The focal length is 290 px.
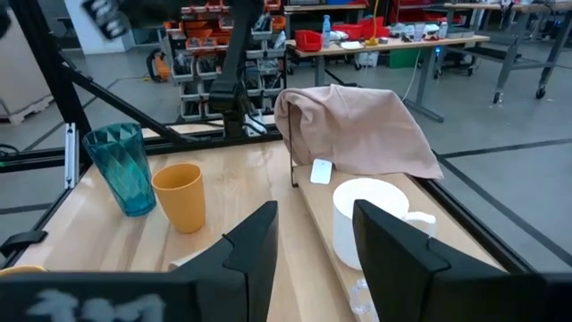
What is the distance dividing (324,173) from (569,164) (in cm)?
251.9

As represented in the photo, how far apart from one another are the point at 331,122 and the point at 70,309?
18.97 inches

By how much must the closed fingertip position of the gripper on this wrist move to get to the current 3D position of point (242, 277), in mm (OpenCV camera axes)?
(-19, 4, -52)

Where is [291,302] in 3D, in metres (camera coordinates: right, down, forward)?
(0.006, 0.184, 0.376)

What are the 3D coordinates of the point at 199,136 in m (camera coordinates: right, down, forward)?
(-0.235, -0.069, 0.775)

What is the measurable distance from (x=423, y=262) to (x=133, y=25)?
469mm

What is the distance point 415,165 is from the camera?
563mm

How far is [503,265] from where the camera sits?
39.4 centimetres

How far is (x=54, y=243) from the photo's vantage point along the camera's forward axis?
0.48 m

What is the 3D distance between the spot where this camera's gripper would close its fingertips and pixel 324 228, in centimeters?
33.0

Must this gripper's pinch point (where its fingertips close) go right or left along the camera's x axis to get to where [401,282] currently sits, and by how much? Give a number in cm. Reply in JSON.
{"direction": "right", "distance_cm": 1.7}

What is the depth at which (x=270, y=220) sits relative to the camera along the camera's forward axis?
0.281 feet

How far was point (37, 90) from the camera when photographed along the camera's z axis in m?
3.29

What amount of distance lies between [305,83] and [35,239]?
3267 mm

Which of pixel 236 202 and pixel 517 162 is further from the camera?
pixel 517 162

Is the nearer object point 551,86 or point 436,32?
point 436,32

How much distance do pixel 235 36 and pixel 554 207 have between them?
2062 mm

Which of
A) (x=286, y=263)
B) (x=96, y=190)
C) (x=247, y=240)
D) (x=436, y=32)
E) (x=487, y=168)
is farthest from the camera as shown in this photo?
(x=436, y=32)

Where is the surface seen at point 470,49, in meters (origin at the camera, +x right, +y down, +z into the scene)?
(2.174, -1.332, 3.387)

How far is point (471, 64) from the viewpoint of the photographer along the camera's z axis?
387.4cm

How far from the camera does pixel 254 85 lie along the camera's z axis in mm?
2261

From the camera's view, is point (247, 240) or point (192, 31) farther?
point (192, 31)

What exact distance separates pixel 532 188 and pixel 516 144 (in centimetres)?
63.9

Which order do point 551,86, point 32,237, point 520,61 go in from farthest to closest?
point 551,86
point 520,61
point 32,237

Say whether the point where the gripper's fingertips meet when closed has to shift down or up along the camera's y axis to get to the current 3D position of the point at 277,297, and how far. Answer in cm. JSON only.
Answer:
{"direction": "down", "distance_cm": 16.2}

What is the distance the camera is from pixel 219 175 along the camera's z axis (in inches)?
25.19

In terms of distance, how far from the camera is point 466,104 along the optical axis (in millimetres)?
3105
